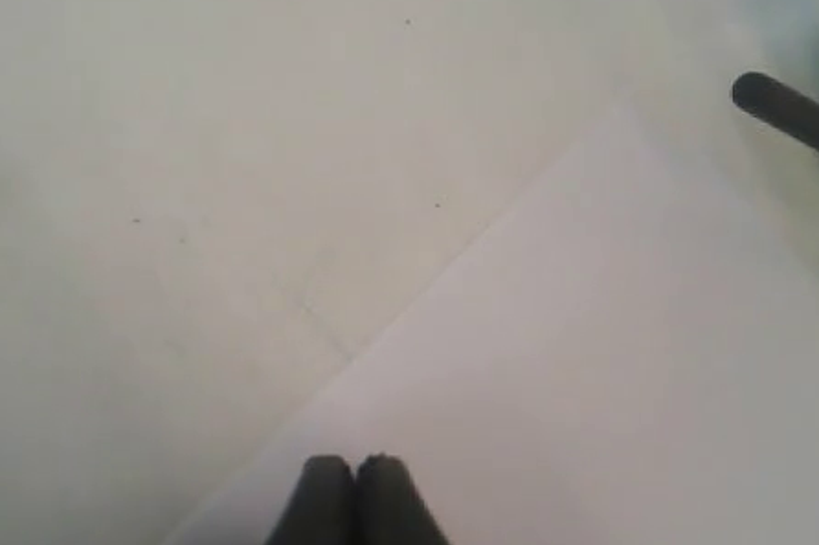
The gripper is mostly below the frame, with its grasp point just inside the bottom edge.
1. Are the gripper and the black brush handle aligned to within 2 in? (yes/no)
No
